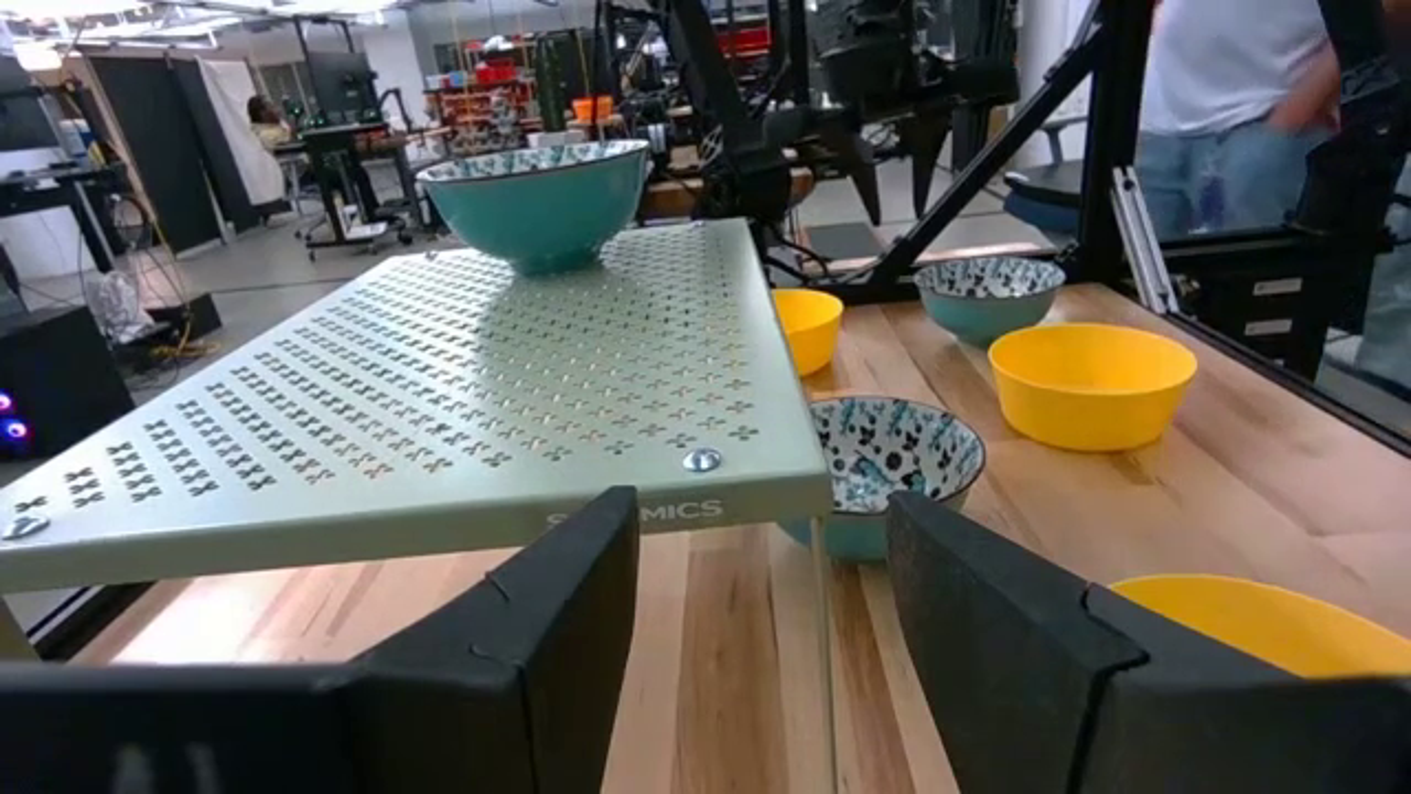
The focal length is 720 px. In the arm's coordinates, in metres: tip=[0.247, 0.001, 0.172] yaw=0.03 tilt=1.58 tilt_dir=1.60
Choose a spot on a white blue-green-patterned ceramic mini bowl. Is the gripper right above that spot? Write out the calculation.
White blue-green-patterned ceramic mini bowl: pixel (536, 206)
Spot straight below the gripper: (789, 656)
Offset right in the image ≈ -0.091 m
Offset up in the image ≈ 0.260 m
Image right, in the arm's axes = (cos(yaw), sin(yaw)) = (cos(0.03), sin(0.03)) = (1.000, 0.030)
Image up, in the arm's axes = (-sin(yaw), cos(yaw)) = (-0.030, 1.000)
Move = offset right × image right + offset up × image up = -0.091 × (1.000, 0.030) + 0.260 × (-0.030, 1.000) = (-0.099, 0.257) m
New position = tip + move = (0.247, 0.001) + (-0.099, 0.257) = (0.148, 0.258) m
Length of the move = √((-0.099)² + 0.257²) = 0.275 m
Lined up (within 0.02 m)? 0.275 ≥ 0.02, so no
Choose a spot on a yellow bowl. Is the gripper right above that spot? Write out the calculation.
Yellow bowl: pixel (1085, 411)
Spot straight below the gripper: (789, 656)
Offset right in the image ≈ 0.203 m
Offset up in the image ≈ 0.304 m
Image right, in the arm's axes = (cos(yaw), sin(yaw)) = (cos(0.03), sin(0.03)) = (1.000, 0.030)
Image up, in the arm's axes = (-sin(yaw), cos(yaw)) = (-0.030, 1.000)
Move = offset right × image right + offset up × image up = 0.203 × (1.000, 0.030) + 0.304 × (-0.030, 1.000) = (0.194, 0.310) m
New position = tip + move = (0.247, 0.001) + (0.194, 0.310) = (0.441, 0.311) m
Length of the move = √(0.194² + 0.310²) = 0.366 m
Lined up (within 0.02 m)? 0.366 ≥ 0.02, so no
